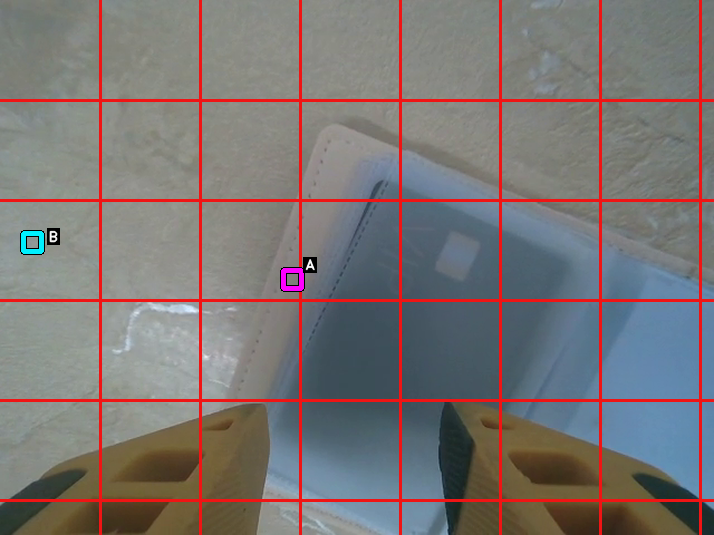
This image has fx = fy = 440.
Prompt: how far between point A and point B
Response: 7.9cm

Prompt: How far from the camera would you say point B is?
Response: 12.8cm

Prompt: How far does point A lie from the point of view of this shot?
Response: 12.1cm

